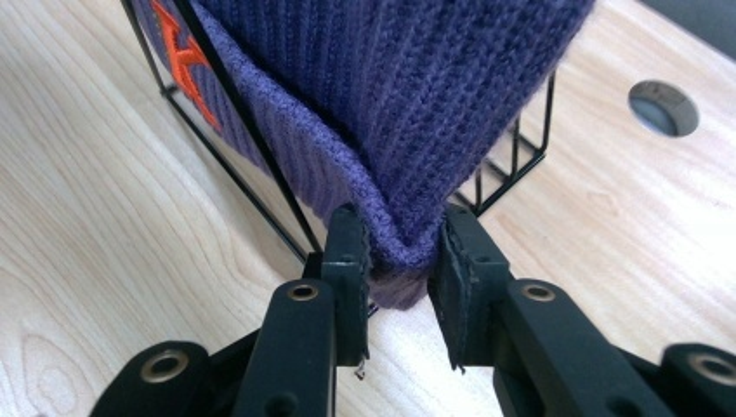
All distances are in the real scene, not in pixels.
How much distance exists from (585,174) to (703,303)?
0.307ft

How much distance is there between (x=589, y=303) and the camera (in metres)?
0.20

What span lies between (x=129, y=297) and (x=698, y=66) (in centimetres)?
40.9

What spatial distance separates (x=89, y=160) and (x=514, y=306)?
0.815 ft

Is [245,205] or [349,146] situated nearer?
[349,146]

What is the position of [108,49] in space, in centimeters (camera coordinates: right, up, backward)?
(-17.5, 10.7, -25.3)

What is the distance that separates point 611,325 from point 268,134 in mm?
205

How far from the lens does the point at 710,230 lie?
0.23 meters

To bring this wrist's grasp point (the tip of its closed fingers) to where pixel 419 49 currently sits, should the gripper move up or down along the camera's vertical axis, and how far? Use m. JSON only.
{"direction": "up", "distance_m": 0.033}

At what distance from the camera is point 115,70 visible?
247mm

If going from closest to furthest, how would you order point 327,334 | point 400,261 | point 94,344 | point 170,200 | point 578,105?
point 327,334
point 400,261
point 94,344
point 170,200
point 578,105

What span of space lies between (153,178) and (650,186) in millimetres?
303

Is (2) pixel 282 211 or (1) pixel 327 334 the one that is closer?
(1) pixel 327 334

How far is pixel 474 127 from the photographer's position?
66 millimetres

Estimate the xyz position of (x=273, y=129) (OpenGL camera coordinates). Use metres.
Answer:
(-0.023, 0.019, -0.091)

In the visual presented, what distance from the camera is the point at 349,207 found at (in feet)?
0.29

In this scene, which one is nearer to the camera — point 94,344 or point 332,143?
point 332,143

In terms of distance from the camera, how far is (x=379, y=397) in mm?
180

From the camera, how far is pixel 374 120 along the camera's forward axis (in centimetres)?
7.4

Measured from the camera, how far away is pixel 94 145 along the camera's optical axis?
0.735 feet

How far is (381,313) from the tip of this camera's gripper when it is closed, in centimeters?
9.6

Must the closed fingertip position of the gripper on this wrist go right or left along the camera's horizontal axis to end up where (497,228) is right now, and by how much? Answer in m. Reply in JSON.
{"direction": "right", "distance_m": 0.067}

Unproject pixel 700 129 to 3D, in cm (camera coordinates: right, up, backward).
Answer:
(22.9, 5.4, -25.7)

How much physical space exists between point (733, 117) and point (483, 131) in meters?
0.31

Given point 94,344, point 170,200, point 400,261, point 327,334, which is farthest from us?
point 170,200

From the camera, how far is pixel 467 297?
0.230 ft

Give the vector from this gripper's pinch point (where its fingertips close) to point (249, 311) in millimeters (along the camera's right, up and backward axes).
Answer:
(-69, -46, -79)
